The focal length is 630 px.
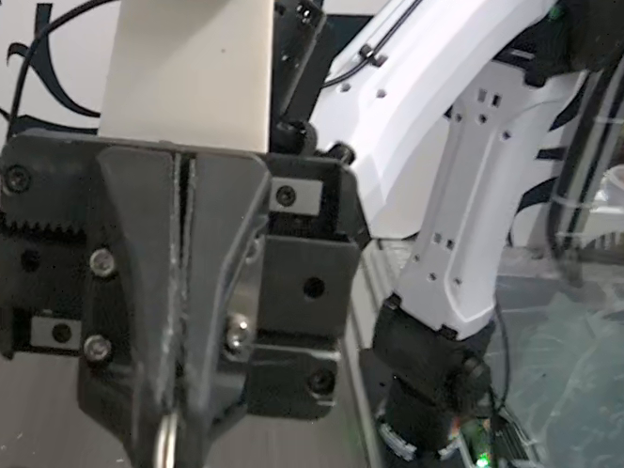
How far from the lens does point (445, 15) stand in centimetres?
35.0

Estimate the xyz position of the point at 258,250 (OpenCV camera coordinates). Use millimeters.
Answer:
(-14, 3, 160)

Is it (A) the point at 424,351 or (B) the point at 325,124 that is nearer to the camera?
(B) the point at 325,124

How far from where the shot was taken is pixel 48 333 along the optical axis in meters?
0.167

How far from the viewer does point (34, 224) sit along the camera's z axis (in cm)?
15.3

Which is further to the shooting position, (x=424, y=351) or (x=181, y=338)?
(x=424, y=351)

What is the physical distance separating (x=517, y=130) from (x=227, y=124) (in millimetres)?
319

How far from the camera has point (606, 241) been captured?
0.938m

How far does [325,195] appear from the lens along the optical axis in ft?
0.608

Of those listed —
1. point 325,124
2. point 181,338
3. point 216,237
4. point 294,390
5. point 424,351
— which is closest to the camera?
point 181,338

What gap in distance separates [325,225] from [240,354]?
0.045 m

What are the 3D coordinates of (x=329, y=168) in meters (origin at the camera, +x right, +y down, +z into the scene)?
(0.003, -0.018, 0.186)

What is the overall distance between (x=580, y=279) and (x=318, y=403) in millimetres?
786

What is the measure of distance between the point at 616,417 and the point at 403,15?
49.8 centimetres

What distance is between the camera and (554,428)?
684mm

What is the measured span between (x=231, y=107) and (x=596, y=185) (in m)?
0.796

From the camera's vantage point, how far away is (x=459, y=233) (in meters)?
0.498

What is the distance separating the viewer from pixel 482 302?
0.533m

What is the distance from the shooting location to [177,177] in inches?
5.67

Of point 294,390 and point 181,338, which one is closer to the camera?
point 181,338

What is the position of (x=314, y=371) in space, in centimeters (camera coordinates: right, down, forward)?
(-0.1, 3.4, 17.7)

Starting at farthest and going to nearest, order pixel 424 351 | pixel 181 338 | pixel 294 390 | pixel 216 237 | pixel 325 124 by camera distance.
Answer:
pixel 424 351 > pixel 325 124 > pixel 294 390 > pixel 216 237 > pixel 181 338

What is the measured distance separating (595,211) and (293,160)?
810 millimetres
